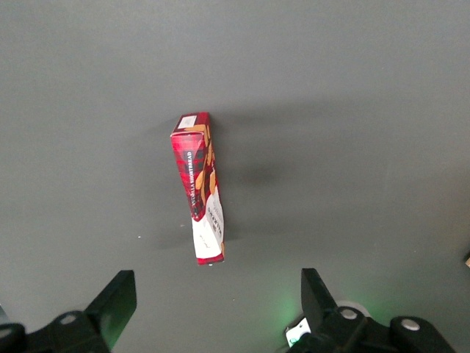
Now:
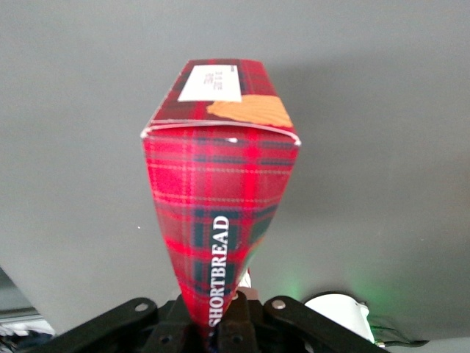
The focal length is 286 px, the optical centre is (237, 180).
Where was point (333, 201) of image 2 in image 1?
[333, 211]
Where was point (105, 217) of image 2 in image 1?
[105, 226]
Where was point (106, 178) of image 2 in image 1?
[111, 185]
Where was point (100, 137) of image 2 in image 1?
[109, 143]
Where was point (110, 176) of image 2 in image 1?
[115, 183]
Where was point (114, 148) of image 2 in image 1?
[123, 155]
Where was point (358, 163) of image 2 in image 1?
[356, 174]
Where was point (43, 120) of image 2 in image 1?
[53, 124]
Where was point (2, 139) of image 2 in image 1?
[8, 142]
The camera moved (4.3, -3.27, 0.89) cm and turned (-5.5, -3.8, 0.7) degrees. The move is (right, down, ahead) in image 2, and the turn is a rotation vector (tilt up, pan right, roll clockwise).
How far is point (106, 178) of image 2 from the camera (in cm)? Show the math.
Same point in image 1: (111, 185)
Lens distortion: small
Corrected for the turn = (111, 185) rotated by (5.5, 3.8, -0.7) degrees = (133, 159)
Disparity in x = 133 - 106 = 27 px
Pixels from centre = 133 - 237 = -104 px
Depth = (focal length * move right - pixels from centre * move ahead) / disparity = (286 * 4.3 - (-104) * 0.89) / 27 = (1229.8 - (-92.56)) / 27 = 1322.36 / 27 = 49.0 cm
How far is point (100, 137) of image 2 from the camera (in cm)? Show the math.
Same point in image 1: (109, 143)
Lens distortion: small
Corrected for the turn = (109, 143) rotated by (5.5, 3.8, -0.7) degrees = (129, 117)
Disparity in x = 129 - 100 = 29 px
Pixels from centre = 129 - 237 = -108 px
Depth = (focal length * move right - pixels from centre * move ahead) / disparity = (286 * 4.3 - (-108) * 0.89) / 29 = (1229.8 - (-96.12)) / 29 = 1325.92 / 29 = 45.7 cm
